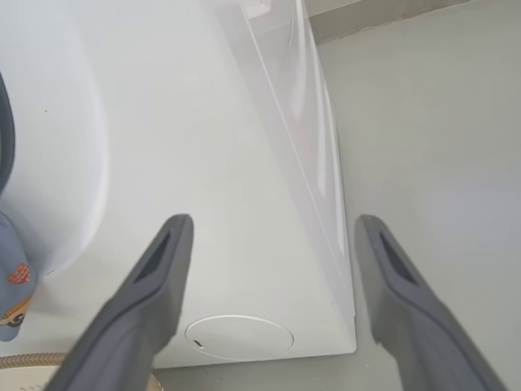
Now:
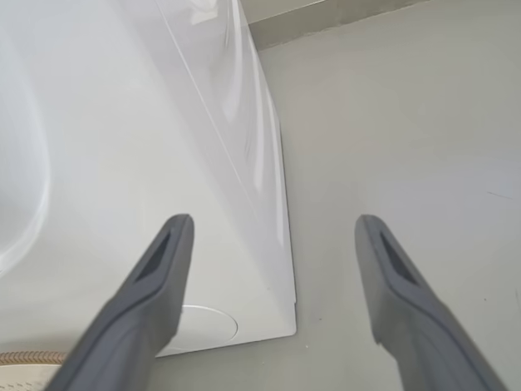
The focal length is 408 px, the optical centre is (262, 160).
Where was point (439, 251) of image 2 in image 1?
[519, 270]
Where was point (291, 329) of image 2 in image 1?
[351, 347]
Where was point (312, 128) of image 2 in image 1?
[371, 128]
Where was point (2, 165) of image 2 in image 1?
[58, 160]
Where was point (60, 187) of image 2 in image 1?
[118, 186]
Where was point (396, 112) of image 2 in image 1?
[466, 113]
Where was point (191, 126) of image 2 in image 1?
[265, 124]
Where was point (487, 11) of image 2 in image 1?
out of view
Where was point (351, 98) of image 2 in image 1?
[414, 97]
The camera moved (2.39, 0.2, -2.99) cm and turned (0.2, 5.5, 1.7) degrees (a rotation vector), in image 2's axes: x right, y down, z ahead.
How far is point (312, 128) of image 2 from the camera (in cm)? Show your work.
Same point in image 1: (371, 128)
Lens distortion: small
Corrected for the turn = (371, 128) rotated by (-0.2, -5.5, -1.7) degrees = (329, 127)
Parallax in x = 329 - 312 = 17 px
Pixels from centre = 329 - 262 = 67 px
Depth = (focal length · move right - pixels from centre · move ahead) / parallax = (408 · 2.39 - 67 · (-2.99)) / 17 = (975.12 - (-200.33)) / 17 = 1175.45 / 17 = 69.1 cm
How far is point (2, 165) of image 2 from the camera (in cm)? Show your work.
Same point in image 1: (58, 160)
Lens distortion: small
Corrected for the turn = (58, 160) rotated by (-0.2, -5.5, -1.7) degrees = (7, 168)
Parallax in x = 7 - 2 = 5 px, too small to triangulate
Depth ≈ 28.6 cm
